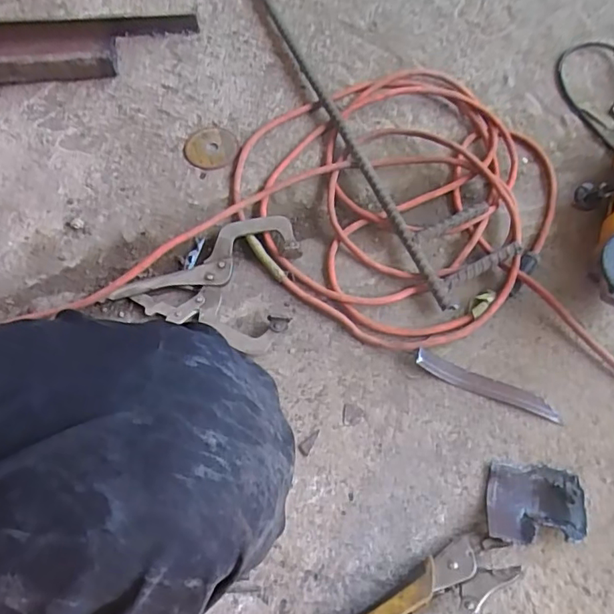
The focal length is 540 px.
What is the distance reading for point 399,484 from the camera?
1.885ft

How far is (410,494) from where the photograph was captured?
571 mm

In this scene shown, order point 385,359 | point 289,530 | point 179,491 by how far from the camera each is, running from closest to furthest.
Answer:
1. point 179,491
2. point 289,530
3. point 385,359

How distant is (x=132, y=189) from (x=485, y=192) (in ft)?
1.573

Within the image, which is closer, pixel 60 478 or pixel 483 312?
pixel 60 478

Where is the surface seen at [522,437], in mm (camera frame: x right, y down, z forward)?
(239, 145, 597)

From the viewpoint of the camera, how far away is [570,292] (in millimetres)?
679

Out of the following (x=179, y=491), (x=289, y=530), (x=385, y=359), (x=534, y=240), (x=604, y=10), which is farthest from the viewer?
(x=604, y=10)

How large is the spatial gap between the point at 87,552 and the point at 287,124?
0.676 m

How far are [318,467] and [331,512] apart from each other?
0.155 ft

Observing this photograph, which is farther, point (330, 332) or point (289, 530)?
point (330, 332)

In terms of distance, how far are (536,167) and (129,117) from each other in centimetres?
57.9

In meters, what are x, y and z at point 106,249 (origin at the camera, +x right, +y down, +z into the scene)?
(-0.259, -0.074, 0.695)

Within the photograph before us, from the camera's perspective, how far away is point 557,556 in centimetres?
54.1

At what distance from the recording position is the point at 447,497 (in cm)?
56.9

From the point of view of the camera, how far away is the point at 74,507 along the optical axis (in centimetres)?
19.7

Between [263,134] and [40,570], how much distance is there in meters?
0.653

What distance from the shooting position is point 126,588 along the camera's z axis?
199 mm

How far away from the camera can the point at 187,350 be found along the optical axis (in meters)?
0.237

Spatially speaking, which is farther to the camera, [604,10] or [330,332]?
[604,10]

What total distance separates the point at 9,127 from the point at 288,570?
2.188ft

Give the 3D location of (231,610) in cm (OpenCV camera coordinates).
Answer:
(-7.4, 29.7, 52.6)

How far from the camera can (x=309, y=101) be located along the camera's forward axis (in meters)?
0.775
